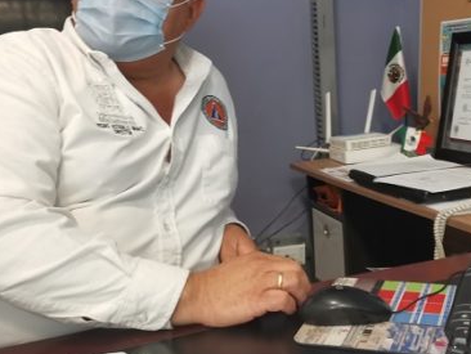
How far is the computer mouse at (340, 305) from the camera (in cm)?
87.8
